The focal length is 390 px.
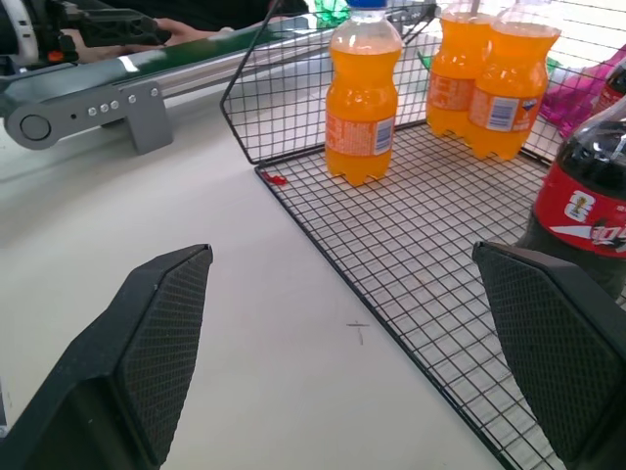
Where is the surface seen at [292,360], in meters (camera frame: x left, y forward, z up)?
(0.009, 0.220, -0.072)

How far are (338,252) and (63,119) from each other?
0.917 feet

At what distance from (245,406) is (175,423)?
13.8 cm

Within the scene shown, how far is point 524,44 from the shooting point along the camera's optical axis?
0.315 m

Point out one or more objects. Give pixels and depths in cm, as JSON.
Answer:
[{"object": "cola bottle", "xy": [587, 201], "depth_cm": 19.1}, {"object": "orange bottle", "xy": [361, 96], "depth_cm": 31.0}]

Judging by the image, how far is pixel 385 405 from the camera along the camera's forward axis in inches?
7.83

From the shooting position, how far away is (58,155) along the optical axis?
422 millimetres

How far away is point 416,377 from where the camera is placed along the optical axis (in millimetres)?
210

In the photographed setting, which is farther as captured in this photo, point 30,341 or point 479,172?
point 479,172

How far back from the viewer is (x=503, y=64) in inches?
13.02

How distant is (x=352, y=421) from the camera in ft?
0.635

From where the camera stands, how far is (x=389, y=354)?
221 millimetres

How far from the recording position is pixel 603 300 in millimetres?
66

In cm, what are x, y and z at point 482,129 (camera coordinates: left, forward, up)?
(-16.7, 37.0, 10.1)

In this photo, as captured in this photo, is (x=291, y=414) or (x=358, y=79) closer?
(x=291, y=414)

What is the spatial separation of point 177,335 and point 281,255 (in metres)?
0.212

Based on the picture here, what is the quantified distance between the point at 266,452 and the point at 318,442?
25mm

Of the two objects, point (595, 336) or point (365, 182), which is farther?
point (365, 182)
